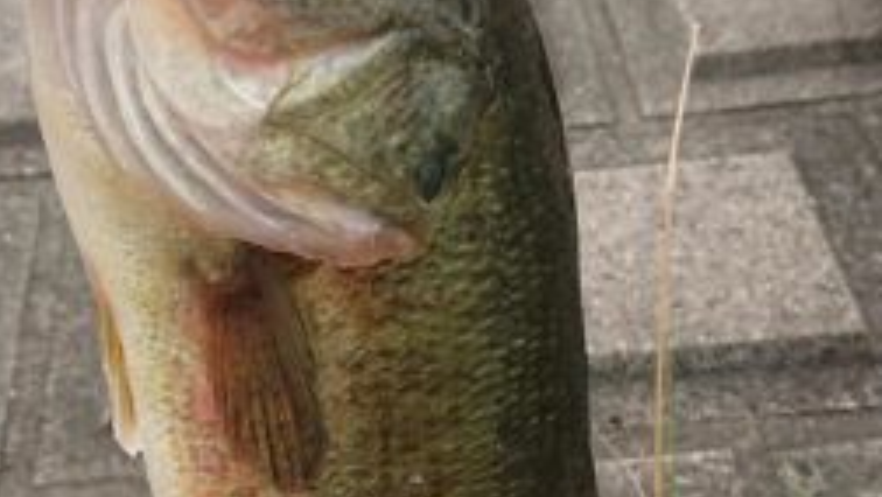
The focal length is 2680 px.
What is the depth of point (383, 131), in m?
1.214
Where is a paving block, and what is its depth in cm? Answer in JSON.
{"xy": [712, 264], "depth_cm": 248.6}
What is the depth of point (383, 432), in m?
1.244
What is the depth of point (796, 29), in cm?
281.4
